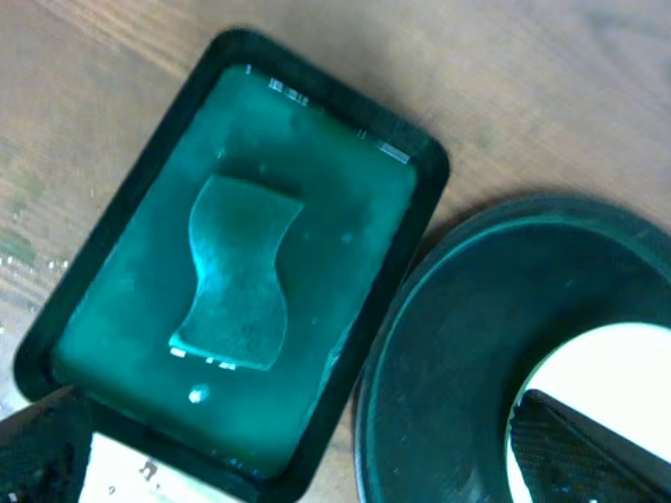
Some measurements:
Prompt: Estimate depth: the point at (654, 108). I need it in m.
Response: about 0.441 metres

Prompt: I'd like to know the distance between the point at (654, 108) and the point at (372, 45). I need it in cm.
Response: about 27.7 centimetres

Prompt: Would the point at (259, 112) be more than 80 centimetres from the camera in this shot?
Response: no

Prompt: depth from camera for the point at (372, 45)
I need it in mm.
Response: about 370 millimetres

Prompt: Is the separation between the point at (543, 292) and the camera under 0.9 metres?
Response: yes

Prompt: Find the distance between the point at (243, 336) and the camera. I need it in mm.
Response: about 295 millimetres

